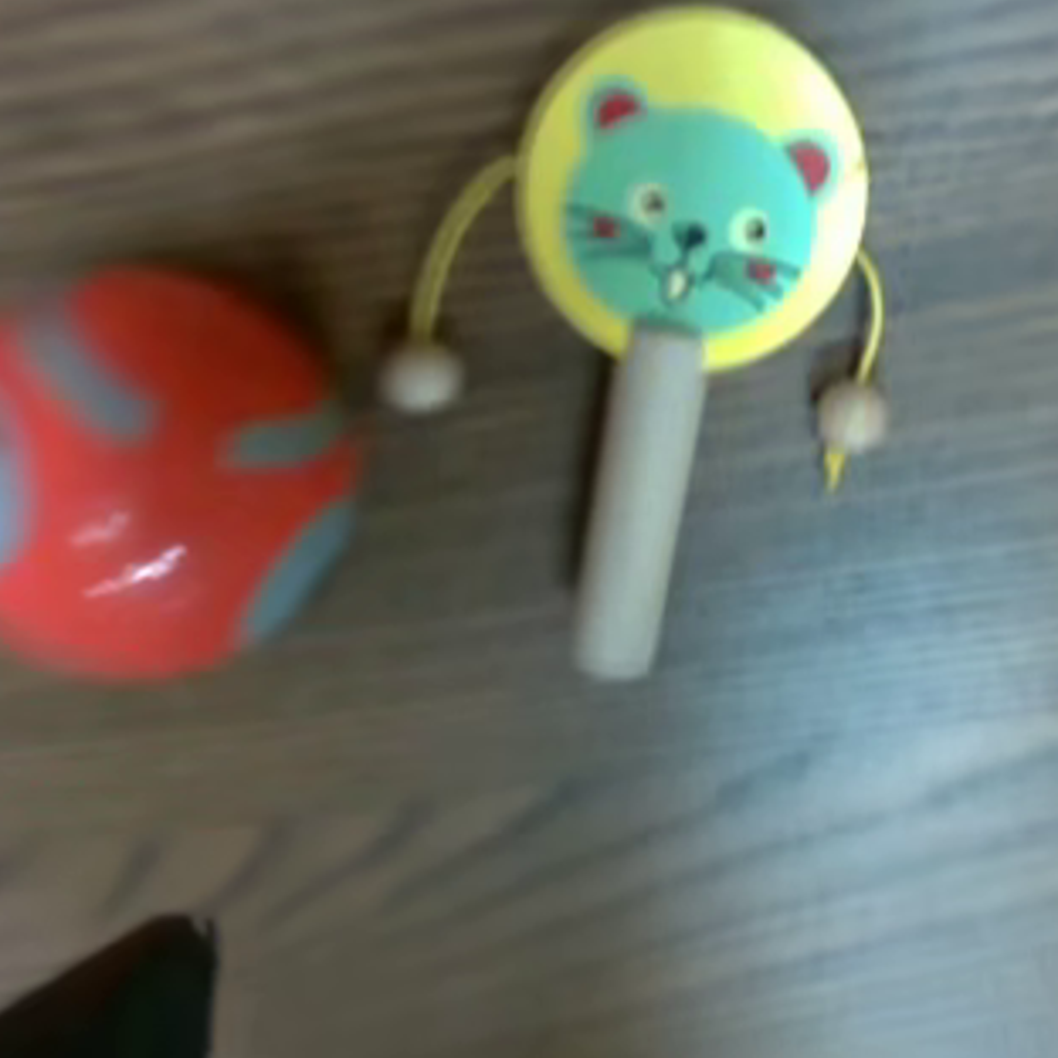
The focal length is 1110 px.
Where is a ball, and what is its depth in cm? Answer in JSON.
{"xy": [130, 462], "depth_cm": 13.5}
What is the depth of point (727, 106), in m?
0.15
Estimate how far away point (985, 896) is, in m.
0.23
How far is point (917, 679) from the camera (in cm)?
20.7
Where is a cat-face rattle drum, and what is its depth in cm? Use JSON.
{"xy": [690, 167], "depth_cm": 15.7}
